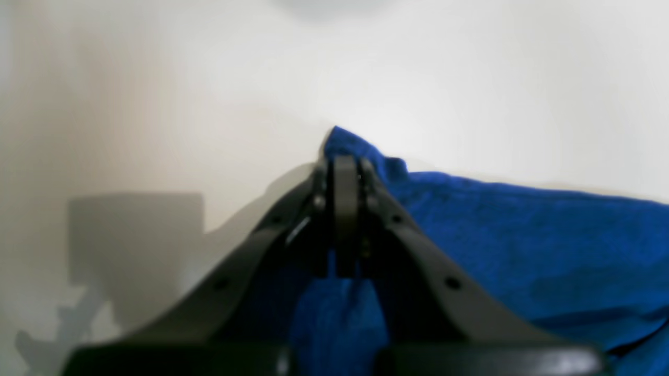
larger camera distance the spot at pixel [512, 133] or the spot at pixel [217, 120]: The spot at pixel [512, 133]
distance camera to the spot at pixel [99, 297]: 5 in
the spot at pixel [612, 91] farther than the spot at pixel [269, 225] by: 3 in
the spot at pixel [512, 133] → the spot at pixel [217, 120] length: 6 in
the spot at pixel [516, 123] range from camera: 6 in
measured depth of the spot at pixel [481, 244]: 6 in
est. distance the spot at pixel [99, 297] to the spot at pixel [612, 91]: 11 in
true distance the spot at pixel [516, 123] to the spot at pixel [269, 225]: 5 in
